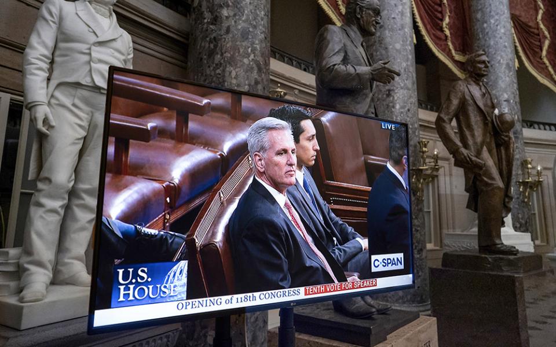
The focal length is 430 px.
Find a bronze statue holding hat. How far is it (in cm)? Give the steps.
Position in the image: (480, 151)
Edge pixels: (467, 59), (498, 252)
Size in pixels = sqrt((498 - 467)**2 + (252 - 59)**2) = 195 px
Physical size ~ 197.6 cm
Depth = focal length * physical size / size in pixels = 430 * 197.6 / 195 = 435.7 cm
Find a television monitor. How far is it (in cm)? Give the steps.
Position in the image: (202, 194)
Edge pixels: (98, 203), (410, 215)
Size in pixels = sqrt((410 - 98)**2 + (215 - 203)**2) = 312 px
Physical size ~ 124.2 cm
Depth = focal length * physical size / size in pixels = 430 * 124.2 / 312 = 171.2 cm
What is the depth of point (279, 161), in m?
1.919
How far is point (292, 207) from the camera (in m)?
1.921
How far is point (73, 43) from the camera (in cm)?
241.7
